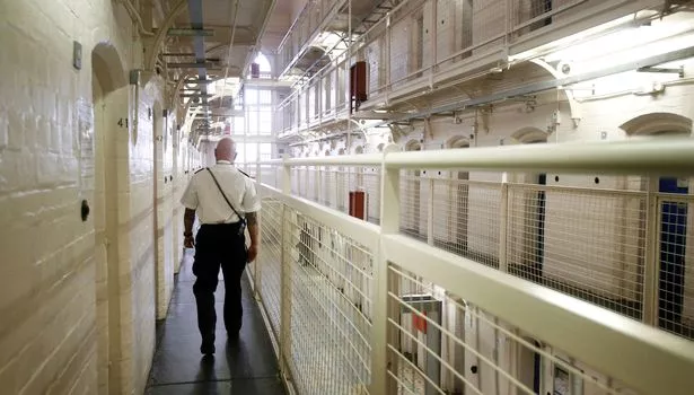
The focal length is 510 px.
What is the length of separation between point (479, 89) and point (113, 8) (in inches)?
191

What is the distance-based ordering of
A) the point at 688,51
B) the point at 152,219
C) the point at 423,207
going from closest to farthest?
the point at 688,51, the point at 152,219, the point at 423,207

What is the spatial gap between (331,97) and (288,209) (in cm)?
1040

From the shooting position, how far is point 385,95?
8.18m

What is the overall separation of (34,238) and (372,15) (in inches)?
449

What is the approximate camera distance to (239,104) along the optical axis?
13547 mm

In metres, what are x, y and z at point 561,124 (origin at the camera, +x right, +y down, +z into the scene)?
(2.10, -0.71, 4.96)

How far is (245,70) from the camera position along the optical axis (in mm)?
6816

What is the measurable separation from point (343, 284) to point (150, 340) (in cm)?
261

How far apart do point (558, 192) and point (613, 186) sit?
51 centimetres

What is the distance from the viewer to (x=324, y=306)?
95.3 inches

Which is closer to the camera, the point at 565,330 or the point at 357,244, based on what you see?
the point at 565,330

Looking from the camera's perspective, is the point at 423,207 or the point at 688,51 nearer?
the point at 688,51

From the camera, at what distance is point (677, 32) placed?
149 inches

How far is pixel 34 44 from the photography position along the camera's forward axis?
1.52m

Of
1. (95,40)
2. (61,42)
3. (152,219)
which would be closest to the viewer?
(61,42)

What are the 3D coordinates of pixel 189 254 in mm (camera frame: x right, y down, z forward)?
(-3127, 1128, 10031)

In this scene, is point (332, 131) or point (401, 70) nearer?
point (401, 70)

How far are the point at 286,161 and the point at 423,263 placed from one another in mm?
2396

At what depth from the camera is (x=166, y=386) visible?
3684 mm

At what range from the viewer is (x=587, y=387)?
4.32 m

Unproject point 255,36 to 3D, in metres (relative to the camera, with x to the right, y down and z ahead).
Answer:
(-0.90, -1.58, 4.98)

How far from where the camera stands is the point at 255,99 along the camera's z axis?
23172 millimetres
